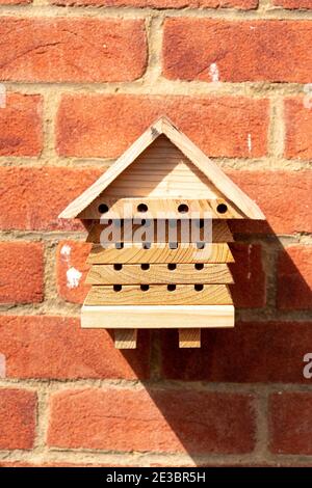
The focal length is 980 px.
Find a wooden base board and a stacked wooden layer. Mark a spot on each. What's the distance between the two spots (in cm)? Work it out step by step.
Wooden base board: at (157, 317), depth ≈ 92.5 cm
Stacked wooden layer: at (159, 287), depth ≈ 93.6 cm
Gap across the image ≈ 2.8 cm
Depth gap = 93.6 - 92.5 = 1.1 cm
Distance = √(gap across the image² + depth gap²) = √(2.8² + 1.1²) = 3.0 cm
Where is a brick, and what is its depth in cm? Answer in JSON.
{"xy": [146, 109], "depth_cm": 103.5}
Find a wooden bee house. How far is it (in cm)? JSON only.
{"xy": [160, 240], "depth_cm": 93.5}
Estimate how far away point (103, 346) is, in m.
1.053
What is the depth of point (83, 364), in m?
1.052
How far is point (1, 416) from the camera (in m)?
1.055
